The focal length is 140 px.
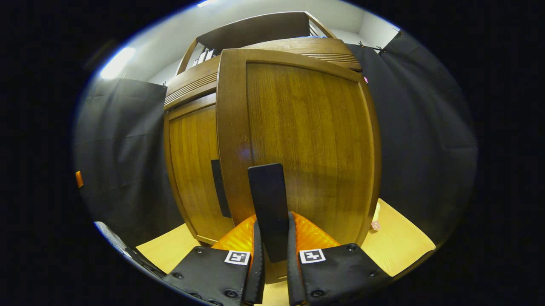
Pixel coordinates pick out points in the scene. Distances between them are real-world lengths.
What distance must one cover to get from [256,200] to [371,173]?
175mm

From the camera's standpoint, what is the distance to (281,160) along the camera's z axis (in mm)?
142

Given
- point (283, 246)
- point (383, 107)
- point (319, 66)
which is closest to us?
point (283, 246)

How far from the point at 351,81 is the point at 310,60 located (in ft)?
0.251

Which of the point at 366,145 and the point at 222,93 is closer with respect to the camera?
the point at 222,93

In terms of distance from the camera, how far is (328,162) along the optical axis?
0.502ft

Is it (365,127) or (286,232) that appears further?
(365,127)

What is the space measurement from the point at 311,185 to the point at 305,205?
2.9cm

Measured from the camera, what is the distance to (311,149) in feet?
0.487

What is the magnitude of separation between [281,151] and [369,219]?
0.707 ft

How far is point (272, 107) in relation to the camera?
13.8 cm

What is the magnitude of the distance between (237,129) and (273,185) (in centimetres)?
6.8

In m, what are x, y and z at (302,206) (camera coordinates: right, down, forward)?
(0.035, 0.068, 0.147)

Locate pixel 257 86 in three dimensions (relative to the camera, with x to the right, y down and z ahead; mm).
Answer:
(-17, -88, 132)

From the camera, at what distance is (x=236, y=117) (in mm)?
124

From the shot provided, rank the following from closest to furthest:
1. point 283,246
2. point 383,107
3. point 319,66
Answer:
1. point 283,246
2. point 319,66
3. point 383,107

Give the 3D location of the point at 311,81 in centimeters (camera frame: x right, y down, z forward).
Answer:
(5.0, -11.0, 14.6)

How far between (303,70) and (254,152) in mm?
139

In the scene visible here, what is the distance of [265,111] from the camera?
13.7 cm

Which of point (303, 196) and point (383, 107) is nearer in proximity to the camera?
point (303, 196)

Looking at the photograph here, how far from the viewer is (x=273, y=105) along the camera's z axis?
13.8 cm

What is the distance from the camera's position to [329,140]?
153mm

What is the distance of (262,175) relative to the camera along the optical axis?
0.107 m
